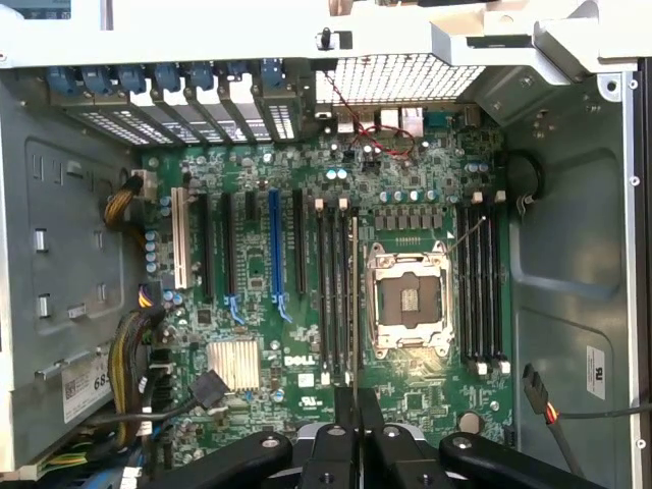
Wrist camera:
Where along the depth axis is pixel [611, 377], counting from the camera? Report lengths in mm.

~233 mm

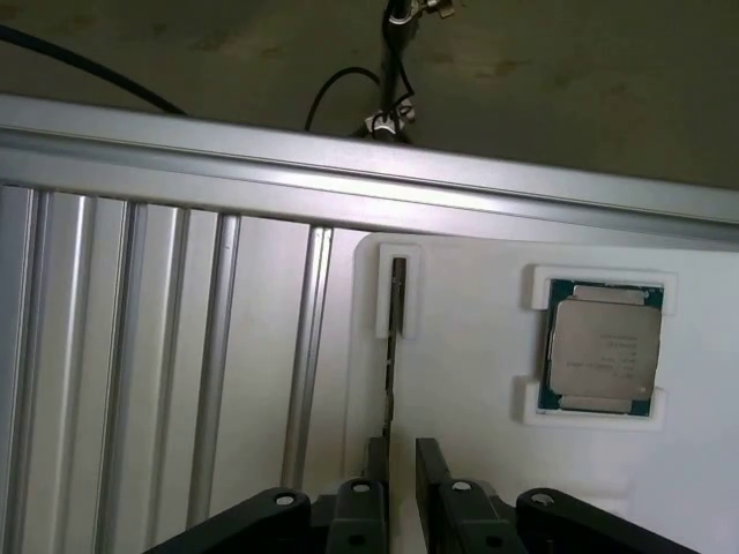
Where along the depth axis is pixel [701, 215], counting from the camera? Report lengths in mm.

~195 mm

